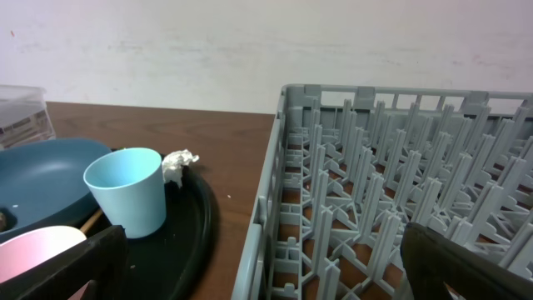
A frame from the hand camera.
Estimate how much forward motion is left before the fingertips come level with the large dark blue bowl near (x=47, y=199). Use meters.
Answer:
0.228
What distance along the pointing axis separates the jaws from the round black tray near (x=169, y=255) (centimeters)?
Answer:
14.5
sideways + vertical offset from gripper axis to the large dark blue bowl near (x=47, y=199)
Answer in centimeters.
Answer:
left 29.7, then down 14.3
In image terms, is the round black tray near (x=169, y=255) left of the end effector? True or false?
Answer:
True
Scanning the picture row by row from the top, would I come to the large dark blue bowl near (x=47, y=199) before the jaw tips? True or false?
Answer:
True
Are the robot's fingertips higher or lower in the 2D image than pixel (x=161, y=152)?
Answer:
Lower
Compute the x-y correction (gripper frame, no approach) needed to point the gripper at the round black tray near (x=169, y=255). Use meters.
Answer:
left 0.103, then down 0.155
